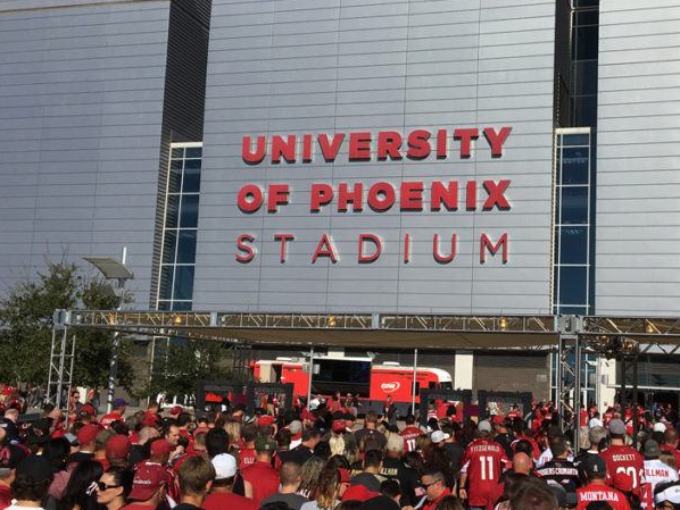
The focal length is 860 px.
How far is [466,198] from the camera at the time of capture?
42.7m

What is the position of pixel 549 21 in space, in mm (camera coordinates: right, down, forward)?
(10461, -11716, 42015)

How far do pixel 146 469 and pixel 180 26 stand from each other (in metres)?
46.8

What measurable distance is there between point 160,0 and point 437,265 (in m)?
22.0

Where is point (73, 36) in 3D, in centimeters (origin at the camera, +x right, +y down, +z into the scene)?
(-1510, -1249, 5093)

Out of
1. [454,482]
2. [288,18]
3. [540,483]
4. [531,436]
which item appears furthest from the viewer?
[288,18]

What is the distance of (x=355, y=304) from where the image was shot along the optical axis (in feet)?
144

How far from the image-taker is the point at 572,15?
47.7m

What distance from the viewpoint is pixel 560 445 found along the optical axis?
12006 mm

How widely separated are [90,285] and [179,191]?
1025cm

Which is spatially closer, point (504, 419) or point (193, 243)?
point (504, 419)

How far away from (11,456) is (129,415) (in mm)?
7937

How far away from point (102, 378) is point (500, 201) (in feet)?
66.3

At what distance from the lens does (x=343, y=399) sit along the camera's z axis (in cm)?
3253

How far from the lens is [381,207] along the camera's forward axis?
44.2m

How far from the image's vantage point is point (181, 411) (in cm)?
1756

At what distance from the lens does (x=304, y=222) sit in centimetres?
4557

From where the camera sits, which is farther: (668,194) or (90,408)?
(668,194)

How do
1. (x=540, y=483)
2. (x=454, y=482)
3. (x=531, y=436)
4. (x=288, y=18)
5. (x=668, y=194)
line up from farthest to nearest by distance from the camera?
(x=288, y=18) → (x=668, y=194) → (x=531, y=436) → (x=454, y=482) → (x=540, y=483)

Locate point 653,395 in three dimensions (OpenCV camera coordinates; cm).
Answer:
(1586, 716, 4235)

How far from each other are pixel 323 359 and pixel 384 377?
646 centimetres

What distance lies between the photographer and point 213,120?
4815 cm

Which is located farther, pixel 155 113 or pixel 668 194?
pixel 155 113
